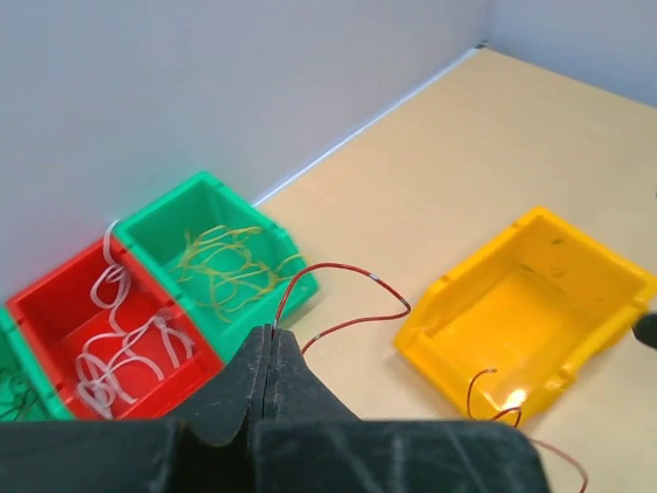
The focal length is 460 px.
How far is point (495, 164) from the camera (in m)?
0.557
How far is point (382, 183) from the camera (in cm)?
56.3
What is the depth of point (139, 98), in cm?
40.4
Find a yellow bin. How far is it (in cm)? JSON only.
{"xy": [543, 298], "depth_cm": 44.3}
